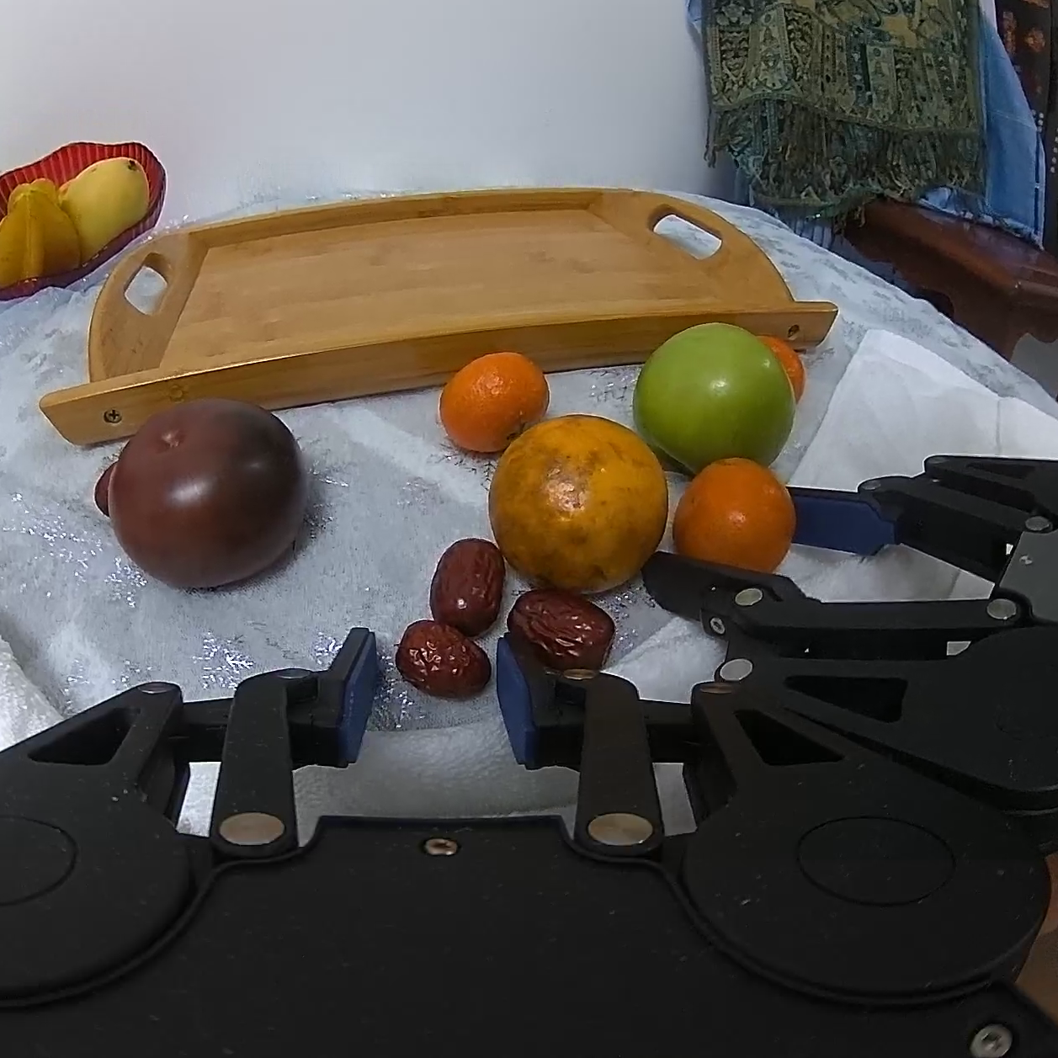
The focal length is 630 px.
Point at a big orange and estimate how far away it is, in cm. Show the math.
Position in the image: (576, 491)
Edge pixels: (493, 476), (664, 528)
Size in the image = sqrt((664 - 493)^2 + (528 - 476)^2) = 179 px
Real size ≈ 5.1 cm
Depth = focal length * real size / size in the image = 630 * 5.1 / 179 = 17.9 cm
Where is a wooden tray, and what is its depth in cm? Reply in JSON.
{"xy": [360, 296], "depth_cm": 32.5}
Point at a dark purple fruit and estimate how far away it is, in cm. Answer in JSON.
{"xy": [206, 498], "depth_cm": 17.1}
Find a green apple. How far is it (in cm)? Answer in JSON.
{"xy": [711, 396], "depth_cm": 19.1}
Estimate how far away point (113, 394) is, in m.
0.229
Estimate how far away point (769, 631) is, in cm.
12.3
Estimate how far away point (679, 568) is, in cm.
16.8
